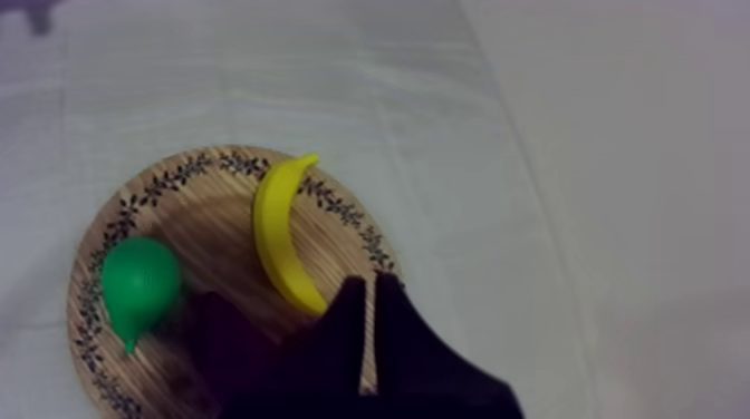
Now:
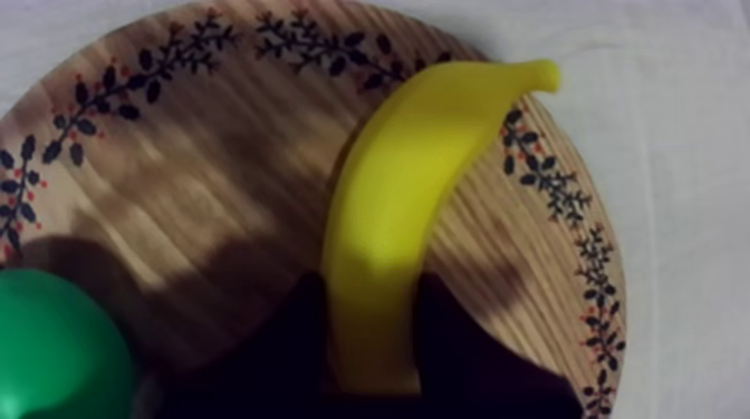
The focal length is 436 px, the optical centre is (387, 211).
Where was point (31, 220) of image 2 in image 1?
[133, 226]
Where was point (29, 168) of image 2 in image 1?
[134, 207]
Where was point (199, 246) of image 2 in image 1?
[202, 236]
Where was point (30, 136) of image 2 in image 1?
[134, 194]
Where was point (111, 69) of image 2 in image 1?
[166, 172]
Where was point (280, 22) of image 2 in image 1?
[227, 156]
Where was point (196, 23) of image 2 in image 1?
[197, 157]
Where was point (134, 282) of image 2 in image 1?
[176, 250]
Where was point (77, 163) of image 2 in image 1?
[154, 206]
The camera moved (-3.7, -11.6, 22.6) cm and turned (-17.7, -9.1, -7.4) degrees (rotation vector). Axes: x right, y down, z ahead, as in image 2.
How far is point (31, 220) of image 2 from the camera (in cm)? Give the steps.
Same point in image 1: (133, 226)
Lens distortion: too large to triangulate
Depth by eye ≈ 10.8 cm
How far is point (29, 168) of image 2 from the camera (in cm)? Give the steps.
Same point in image 1: (134, 207)
Lens distortion: too large to triangulate
Depth by eye ≈ 10.6 cm
